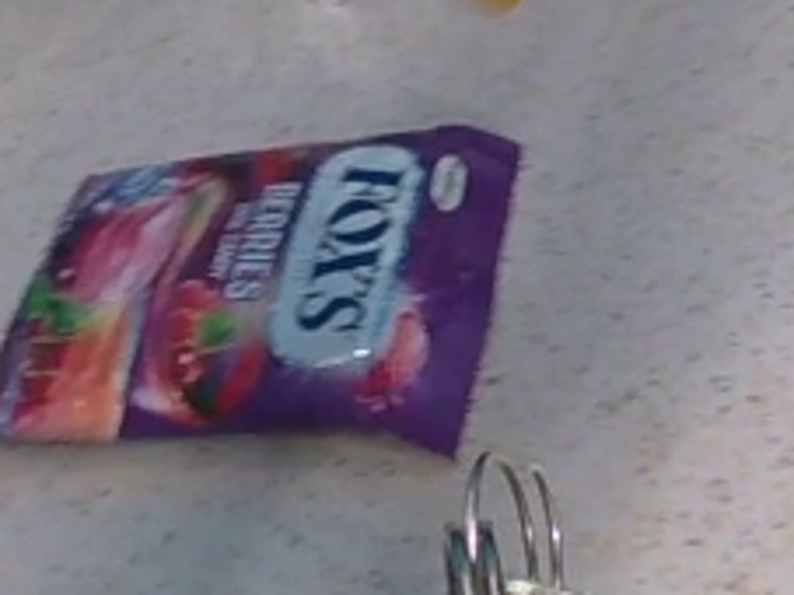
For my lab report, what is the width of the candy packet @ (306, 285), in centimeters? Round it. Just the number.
15
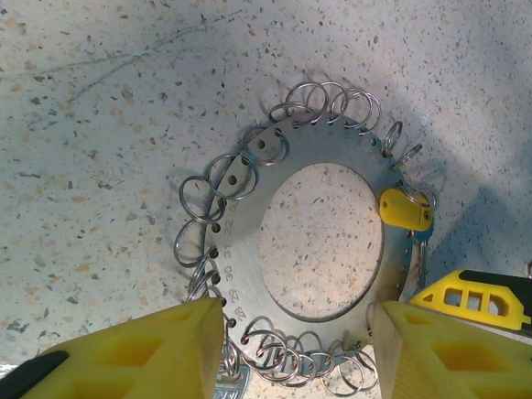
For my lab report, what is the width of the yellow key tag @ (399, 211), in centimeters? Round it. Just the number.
2
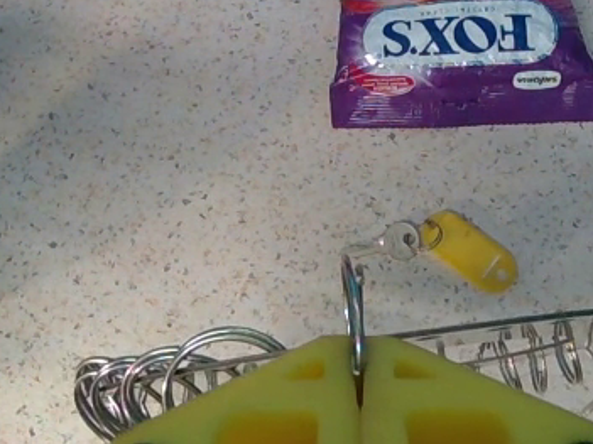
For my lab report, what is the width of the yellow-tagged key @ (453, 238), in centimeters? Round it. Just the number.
2
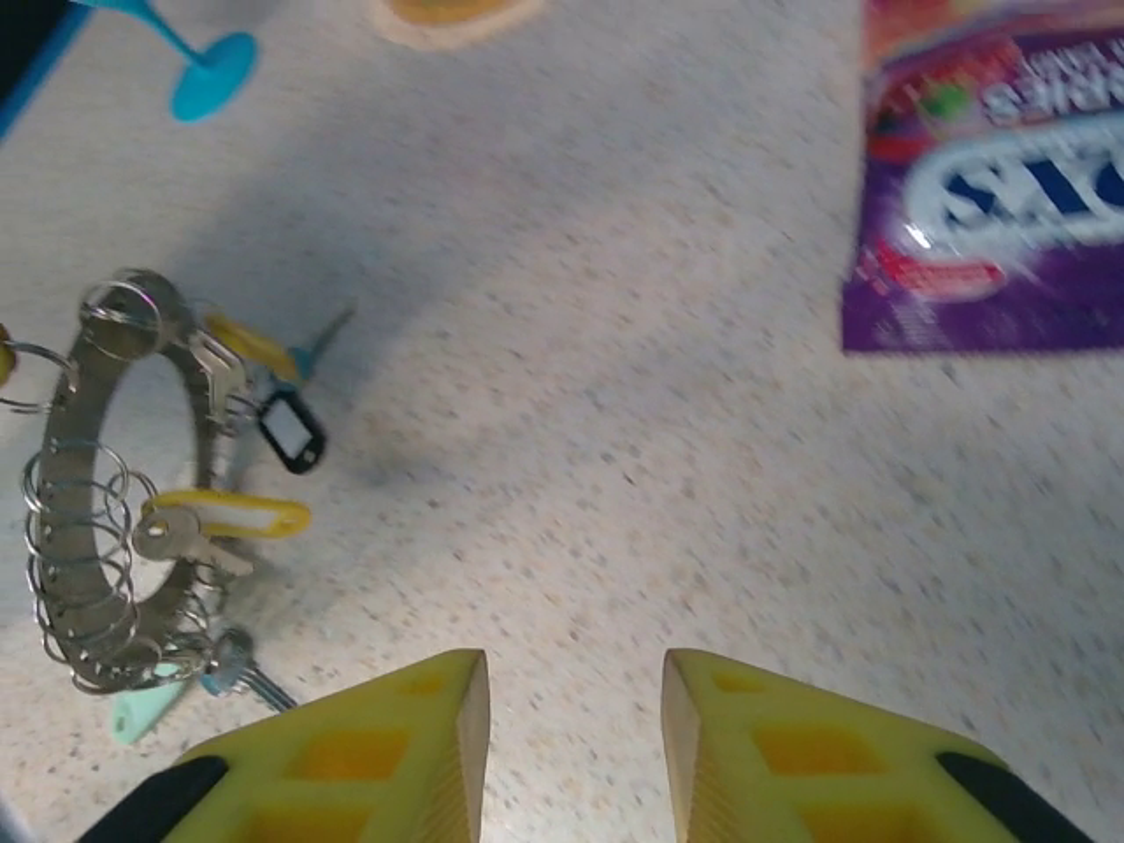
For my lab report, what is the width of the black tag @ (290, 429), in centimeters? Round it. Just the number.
2
